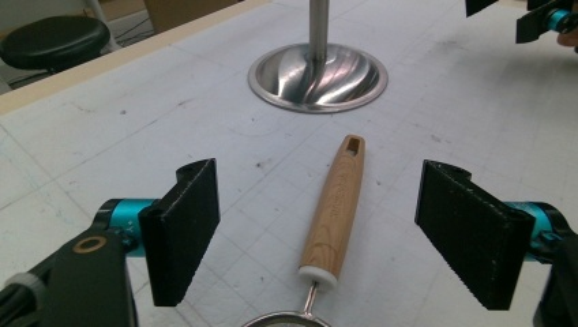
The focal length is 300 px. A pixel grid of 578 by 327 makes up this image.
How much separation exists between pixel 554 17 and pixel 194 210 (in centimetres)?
32.6

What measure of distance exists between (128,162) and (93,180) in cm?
2.7

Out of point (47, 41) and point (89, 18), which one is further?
point (89, 18)

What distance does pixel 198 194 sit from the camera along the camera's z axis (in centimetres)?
8.5

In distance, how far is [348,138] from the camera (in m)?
0.23

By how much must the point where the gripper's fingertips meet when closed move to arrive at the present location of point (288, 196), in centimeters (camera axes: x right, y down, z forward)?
(-1.0, 1.6, 9.2)

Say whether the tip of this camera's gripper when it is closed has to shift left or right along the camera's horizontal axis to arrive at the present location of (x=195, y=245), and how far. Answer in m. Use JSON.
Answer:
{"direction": "left", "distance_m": 0.035}

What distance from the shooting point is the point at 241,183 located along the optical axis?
215mm

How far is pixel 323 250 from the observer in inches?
6.05

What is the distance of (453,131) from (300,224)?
6.30 inches

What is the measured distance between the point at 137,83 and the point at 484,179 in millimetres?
338

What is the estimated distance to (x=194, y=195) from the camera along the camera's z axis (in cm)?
8.3

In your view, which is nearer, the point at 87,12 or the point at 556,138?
the point at 556,138

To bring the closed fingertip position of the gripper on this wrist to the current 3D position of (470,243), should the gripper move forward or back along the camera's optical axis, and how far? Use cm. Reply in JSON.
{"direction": "back", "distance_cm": 3.7}

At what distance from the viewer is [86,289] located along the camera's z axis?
50 mm

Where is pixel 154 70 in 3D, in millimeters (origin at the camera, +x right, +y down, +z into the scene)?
(-155, -108, 340)

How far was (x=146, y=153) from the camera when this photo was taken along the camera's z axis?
240mm

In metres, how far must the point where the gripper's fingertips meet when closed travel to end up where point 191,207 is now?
0.05

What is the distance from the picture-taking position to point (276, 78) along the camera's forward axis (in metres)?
0.31

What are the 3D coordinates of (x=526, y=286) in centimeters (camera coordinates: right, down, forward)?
(12.8, 6.6, 15.8)

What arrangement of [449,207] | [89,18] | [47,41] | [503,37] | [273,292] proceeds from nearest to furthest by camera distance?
[449,207] < [273,292] < [503,37] < [47,41] < [89,18]

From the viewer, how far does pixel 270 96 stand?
11.35 inches

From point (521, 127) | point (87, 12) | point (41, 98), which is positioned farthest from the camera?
point (87, 12)

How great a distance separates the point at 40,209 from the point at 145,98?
0.453ft

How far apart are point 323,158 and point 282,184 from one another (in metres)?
0.04

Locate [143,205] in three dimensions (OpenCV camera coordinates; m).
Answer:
(-0.039, 0.011, 0.078)

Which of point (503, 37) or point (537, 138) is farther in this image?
point (503, 37)
